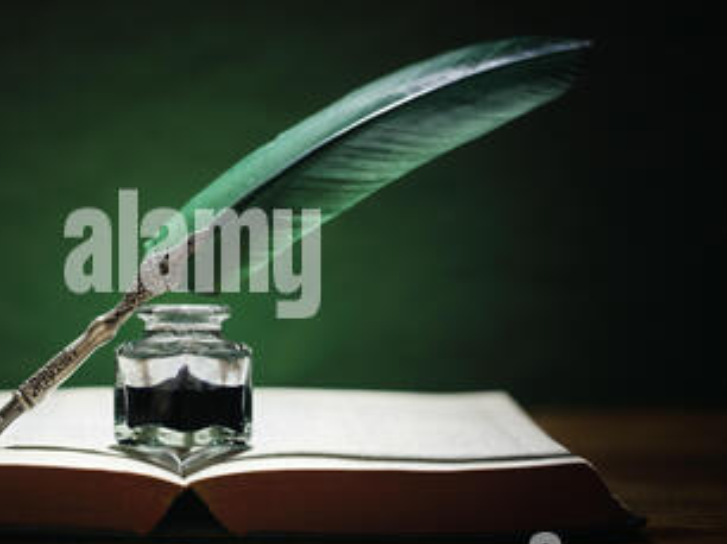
**Question:** Compared to the open book near 241,488, how much farther from the lens is the surface at 62,72 (cm)?
**Answer:** 26.0 cm

**Question:** Could you check which is nearer to the camera, the surface at 502,276 or the glass inkwell near 184,383?
**Answer:** The glass inkwell near 184,383

**Question:** Find the distance between the quill pen near 333,167 and the camera. Use cm.
**Answer:** 69.3 cm

**Question:** Checking: how far is the quill pen near 333,167 from the open book near 241,488 (cm)?
**Answer:** 12.9 cm

**Question:** Quick one: depth of the surface at 576,141 (cm)?
**Answer:** 90.6 cm

**Question:** Depth estimate for the surface at 723,193, please. Use cm.
**Answer:** 91.4 cm

